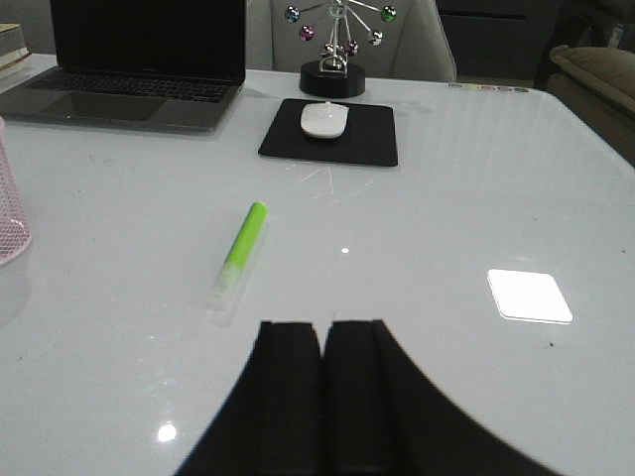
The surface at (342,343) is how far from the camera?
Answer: The depth is 10.7 cm.
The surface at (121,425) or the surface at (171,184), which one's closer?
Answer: The surface at (121,425) is closest.
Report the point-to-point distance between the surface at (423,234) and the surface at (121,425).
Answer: My estimate is 29.3 cm.
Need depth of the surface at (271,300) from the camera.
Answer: I'd say 36.4 cm.
